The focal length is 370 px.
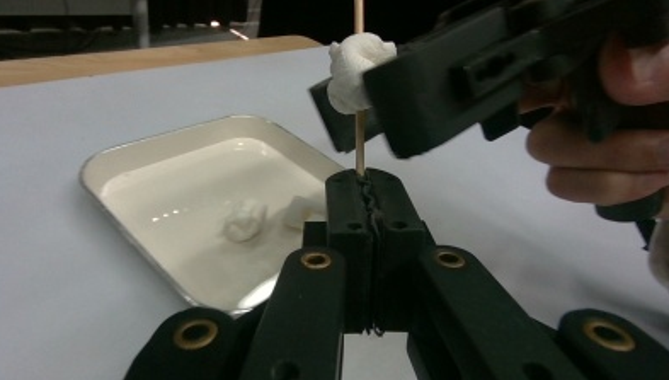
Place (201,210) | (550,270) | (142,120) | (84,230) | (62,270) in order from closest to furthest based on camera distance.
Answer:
1. (62,270)
2. (84,230)
3. (201,210)
4. (550,270)
5. (142,120)

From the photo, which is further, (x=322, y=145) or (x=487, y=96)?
(x=322, y=145)

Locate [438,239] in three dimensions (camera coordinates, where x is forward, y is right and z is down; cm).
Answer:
(27.3, 7.6, 3.6)

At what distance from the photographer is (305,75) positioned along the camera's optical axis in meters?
0.456

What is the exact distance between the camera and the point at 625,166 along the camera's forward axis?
0.445ft

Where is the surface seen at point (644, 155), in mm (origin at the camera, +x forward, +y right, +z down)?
(131, 108, -12)

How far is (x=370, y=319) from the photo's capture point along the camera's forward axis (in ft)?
0.268

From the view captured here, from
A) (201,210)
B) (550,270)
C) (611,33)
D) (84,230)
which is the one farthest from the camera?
(550,270)

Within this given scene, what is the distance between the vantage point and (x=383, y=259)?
0.077m

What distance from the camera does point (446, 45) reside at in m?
0.093

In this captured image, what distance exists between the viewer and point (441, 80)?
9.3cm

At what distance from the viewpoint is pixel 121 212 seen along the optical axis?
8.54 inches

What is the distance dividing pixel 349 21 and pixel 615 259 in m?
0.945

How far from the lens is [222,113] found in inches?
13.32

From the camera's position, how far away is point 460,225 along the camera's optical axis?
11.56 inches

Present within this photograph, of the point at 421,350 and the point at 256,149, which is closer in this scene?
the point at 421,350

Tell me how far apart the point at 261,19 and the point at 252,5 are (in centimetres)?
118.5

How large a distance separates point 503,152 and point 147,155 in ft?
1.189

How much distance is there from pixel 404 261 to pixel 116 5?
1890mm

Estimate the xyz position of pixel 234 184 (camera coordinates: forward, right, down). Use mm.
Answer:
(261, -71, -4)

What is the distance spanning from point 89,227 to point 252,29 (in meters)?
2.510

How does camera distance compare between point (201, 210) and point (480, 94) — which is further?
point (201, 210)

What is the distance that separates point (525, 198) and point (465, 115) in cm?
29.5
